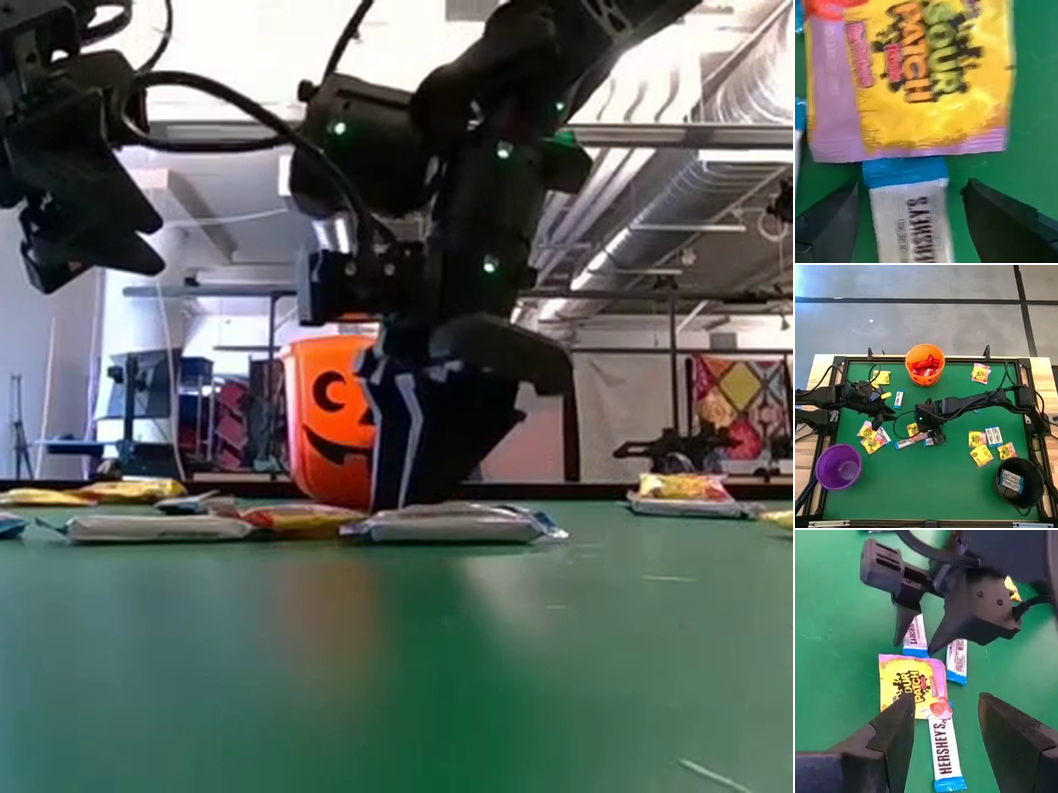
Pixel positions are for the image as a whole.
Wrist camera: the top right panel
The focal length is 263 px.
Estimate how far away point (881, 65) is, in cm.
9.6
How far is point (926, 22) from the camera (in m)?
0.098
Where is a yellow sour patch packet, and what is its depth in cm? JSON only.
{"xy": [909, 73], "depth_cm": 9.7}
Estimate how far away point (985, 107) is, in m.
0.105
